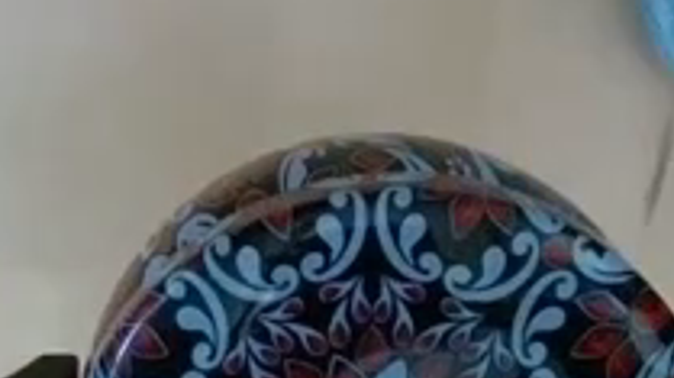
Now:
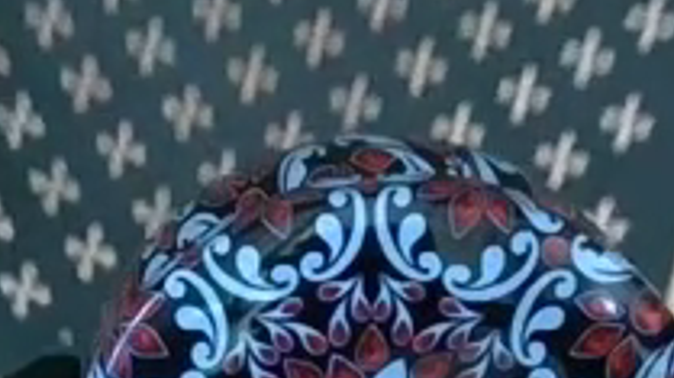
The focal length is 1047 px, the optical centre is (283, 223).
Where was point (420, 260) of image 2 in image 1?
moved
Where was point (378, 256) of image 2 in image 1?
moved
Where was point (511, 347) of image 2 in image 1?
moved
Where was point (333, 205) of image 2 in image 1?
moved
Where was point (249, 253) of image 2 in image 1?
moved
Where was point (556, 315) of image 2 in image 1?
moved
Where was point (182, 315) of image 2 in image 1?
moved
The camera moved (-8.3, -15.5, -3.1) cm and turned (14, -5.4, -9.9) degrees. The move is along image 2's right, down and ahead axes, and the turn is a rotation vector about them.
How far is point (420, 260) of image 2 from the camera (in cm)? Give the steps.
In image 1: it moved, so can't triangulate
Depth by eye ≈ 9.0 cm
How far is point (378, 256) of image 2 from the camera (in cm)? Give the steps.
In image 1: it moved, so can't triangulate
Depth by eye ≈ 9.0 cm
